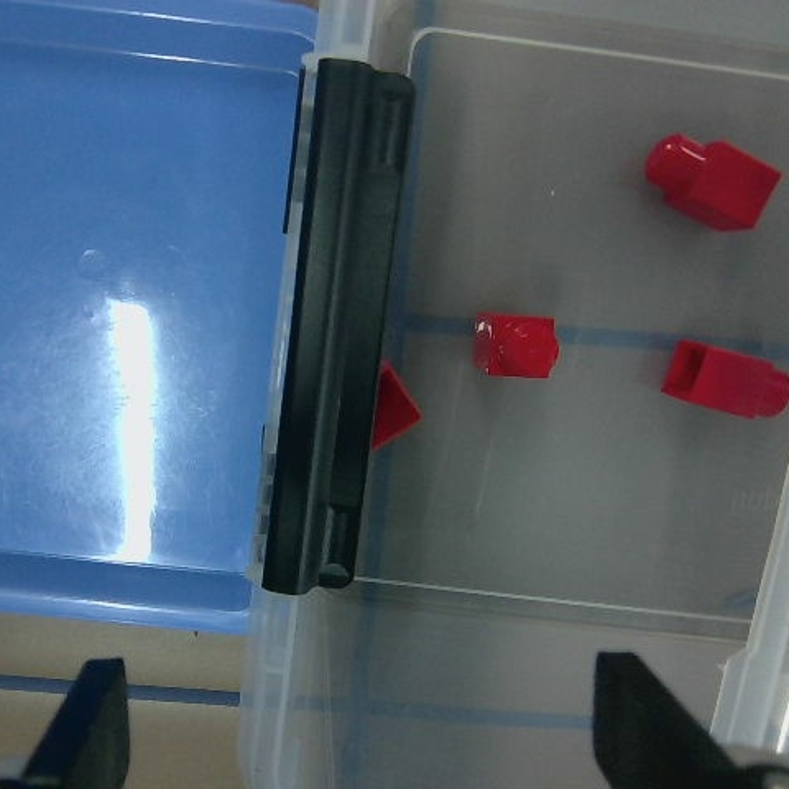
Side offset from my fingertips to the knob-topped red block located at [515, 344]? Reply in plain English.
Just about 0.093 m right.

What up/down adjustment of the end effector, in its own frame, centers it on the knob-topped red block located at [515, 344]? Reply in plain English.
About 0.059 m up.

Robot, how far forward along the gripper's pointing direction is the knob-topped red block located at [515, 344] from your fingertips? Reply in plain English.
0.221 m ahead.

